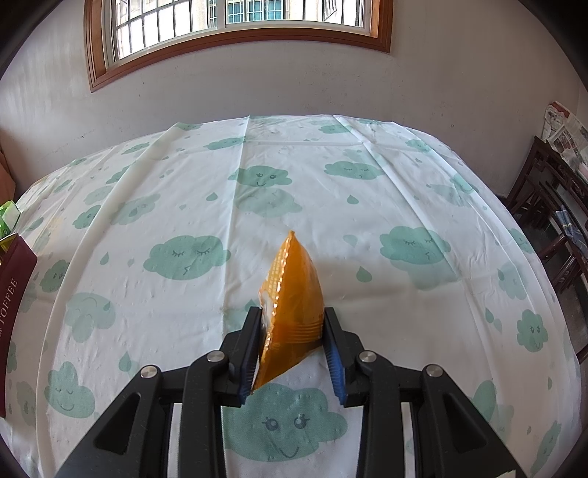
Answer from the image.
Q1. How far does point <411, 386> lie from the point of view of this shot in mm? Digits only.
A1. 59

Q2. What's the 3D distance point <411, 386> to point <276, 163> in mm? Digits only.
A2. 250

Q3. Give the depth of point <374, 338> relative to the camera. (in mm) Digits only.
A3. 120

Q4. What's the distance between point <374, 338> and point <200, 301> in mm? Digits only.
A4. 110

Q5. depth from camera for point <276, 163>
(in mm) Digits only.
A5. 249

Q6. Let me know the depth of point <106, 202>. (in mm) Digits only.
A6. 199

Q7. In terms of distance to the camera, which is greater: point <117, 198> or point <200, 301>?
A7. point <117, 198>

